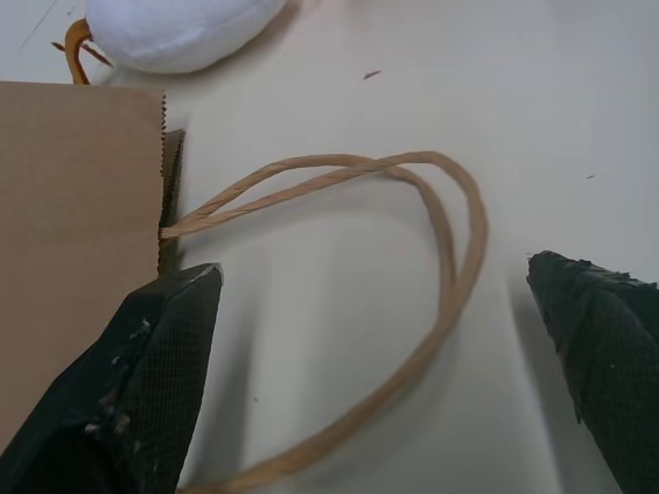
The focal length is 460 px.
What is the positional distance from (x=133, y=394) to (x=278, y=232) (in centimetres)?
8.5

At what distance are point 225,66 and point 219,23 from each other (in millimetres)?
25

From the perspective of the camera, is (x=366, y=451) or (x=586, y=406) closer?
(x=586, y=406)

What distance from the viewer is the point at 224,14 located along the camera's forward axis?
17.8 centimetres

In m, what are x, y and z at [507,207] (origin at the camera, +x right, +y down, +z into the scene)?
(0.046, -0.010, 0.117)

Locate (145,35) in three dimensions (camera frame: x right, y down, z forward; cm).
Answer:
(-7.3, -8.4, 18.2)

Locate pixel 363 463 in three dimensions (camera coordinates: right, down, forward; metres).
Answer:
(0.007, 0.047, 0.099)

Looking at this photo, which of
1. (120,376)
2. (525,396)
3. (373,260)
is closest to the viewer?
(120,376)

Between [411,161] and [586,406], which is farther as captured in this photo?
[411,161]

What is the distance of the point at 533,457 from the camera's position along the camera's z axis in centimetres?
9.3

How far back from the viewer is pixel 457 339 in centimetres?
10.9

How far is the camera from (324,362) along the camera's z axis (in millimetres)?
117

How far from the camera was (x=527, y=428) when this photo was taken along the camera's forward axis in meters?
0.096

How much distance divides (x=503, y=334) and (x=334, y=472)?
0.049m

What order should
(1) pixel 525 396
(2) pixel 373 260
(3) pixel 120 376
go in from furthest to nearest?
(2) pixel 373 260, (1) pixel 525 396, (3) pixel 120 376

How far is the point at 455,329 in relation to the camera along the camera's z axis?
110 mm

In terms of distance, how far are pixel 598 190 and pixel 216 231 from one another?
0.366ft

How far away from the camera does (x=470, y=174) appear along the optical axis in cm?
12.7

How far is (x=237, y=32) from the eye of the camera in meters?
0.182

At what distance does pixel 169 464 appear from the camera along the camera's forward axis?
2.86 inches

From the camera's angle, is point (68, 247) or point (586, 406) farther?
point (68, 247)

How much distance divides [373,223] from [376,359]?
0.040 m

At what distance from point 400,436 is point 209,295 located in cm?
5.1
